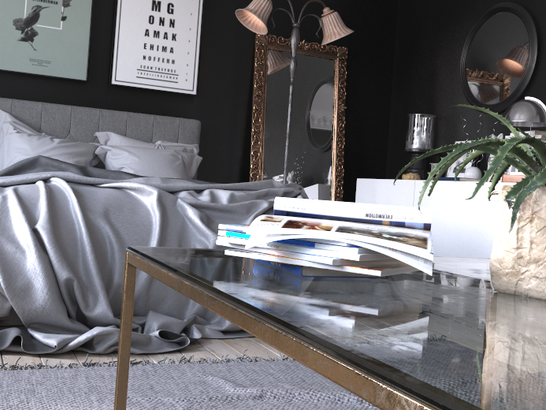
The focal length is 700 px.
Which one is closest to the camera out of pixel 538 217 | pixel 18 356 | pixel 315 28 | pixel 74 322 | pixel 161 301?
pixel 538 217

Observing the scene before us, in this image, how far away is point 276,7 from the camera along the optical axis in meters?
6.65

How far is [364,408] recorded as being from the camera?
237 cm

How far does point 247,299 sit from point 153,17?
5545 millimetres

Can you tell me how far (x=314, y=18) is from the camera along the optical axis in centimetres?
681

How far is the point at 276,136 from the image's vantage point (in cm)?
659

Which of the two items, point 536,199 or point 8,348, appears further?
point 8,348

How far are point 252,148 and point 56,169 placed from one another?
2.78 m

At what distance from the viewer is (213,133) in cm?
646

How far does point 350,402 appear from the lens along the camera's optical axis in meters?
2.41

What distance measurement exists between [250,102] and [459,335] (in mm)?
5894

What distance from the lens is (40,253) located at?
3077 mm

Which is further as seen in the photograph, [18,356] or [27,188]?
[27,188]

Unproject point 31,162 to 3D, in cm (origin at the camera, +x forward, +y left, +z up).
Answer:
(390, 134, 23)

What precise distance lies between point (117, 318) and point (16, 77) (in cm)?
322

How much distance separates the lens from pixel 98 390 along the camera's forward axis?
2376 mm

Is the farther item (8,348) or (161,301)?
(161,301)

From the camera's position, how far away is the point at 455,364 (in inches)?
26.4

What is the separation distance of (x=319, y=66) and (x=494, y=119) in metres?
1.86

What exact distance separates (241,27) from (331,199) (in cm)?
184

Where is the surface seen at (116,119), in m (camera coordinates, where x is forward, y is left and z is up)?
(5.93, 1.33, 0.73)

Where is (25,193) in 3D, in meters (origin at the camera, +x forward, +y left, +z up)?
(3.39, 1.19, 0.06)

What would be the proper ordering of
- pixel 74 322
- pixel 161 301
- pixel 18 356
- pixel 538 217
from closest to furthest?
1. pixel 538 217
2. pixel 18 356
3. pixel 74 322
4. pixel 161 301
